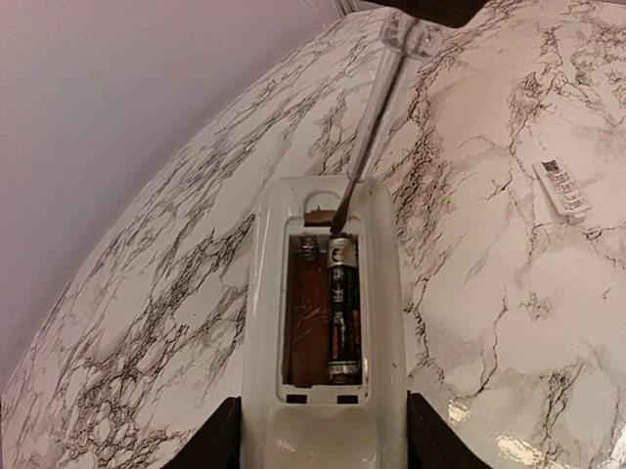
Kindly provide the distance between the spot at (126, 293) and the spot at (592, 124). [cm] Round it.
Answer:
Approximately 48 cm
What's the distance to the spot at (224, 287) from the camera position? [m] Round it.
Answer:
Approximately 0.26 m
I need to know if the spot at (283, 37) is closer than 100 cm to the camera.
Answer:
Yes
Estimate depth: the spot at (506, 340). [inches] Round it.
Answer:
Approximately 6 in
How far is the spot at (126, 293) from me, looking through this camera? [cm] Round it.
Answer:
Approximately 33 cm
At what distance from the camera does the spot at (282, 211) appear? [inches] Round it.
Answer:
Approximately 4 in
